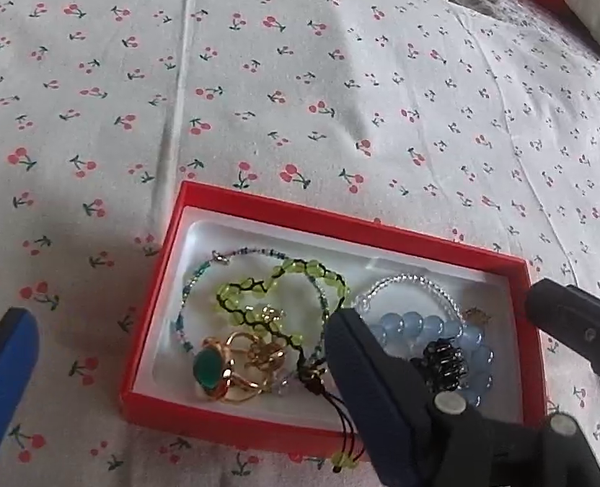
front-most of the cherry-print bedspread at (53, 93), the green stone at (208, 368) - The green stone
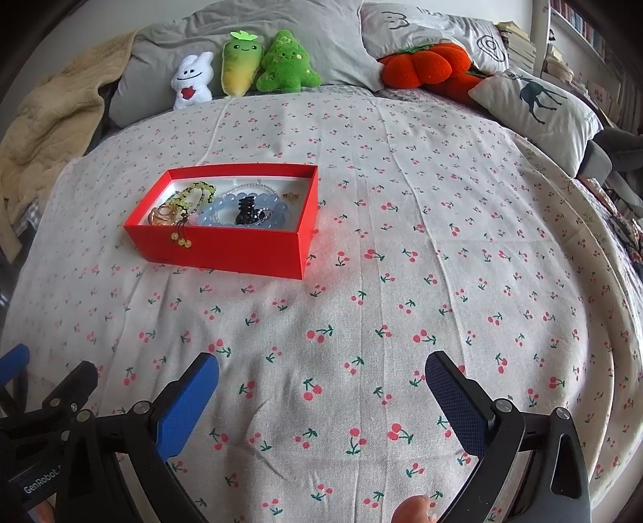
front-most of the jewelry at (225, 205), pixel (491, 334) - Pixel (491, 334)
